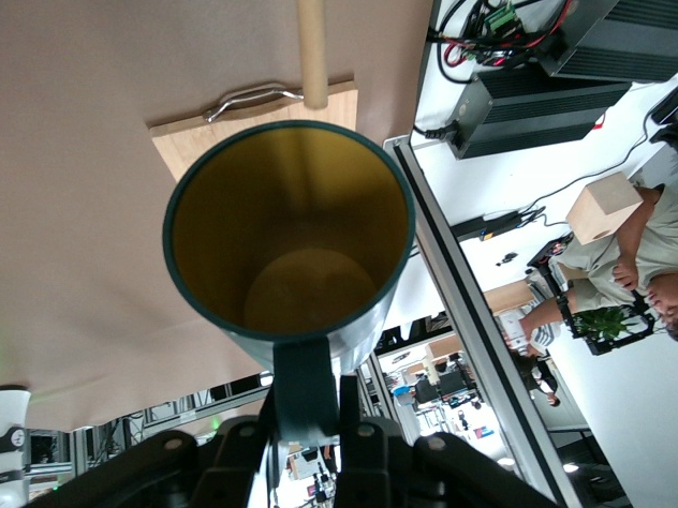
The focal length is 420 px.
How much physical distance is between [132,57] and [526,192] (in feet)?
2.769

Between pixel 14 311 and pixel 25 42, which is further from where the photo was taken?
pixel 14 311

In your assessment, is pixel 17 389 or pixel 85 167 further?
pixel 17 389

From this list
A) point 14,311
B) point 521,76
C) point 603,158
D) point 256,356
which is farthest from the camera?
point 603,158

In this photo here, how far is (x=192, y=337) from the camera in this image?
1.078 metres

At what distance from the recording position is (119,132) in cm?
45.0

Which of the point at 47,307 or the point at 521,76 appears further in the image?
the point at 47,307

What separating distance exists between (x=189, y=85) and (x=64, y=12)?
11.6cm

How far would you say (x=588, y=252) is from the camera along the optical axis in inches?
62.33

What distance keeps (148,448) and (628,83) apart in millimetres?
730

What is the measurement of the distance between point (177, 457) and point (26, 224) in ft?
1.839

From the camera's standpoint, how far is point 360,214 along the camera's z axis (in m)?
0.187

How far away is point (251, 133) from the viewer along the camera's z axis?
15.2 cm

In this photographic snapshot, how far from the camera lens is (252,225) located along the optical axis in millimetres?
189

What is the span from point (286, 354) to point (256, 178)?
0.257 feet

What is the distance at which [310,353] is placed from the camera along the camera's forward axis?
125 mm

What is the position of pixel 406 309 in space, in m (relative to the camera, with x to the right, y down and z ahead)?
(0.249, 0.205, 1.545)

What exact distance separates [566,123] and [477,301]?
1.110ft

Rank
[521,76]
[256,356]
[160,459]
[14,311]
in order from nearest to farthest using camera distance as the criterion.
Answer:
[160,459] → [256,356] → [521,76] → [14,311]

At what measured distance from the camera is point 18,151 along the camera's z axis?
43.2cm

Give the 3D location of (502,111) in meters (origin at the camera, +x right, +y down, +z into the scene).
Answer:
(0.219, -0.190, 0.554)

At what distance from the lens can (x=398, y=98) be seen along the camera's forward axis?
54.0cm

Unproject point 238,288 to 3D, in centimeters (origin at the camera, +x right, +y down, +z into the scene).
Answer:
(-4.8, 1.7, 20.0)
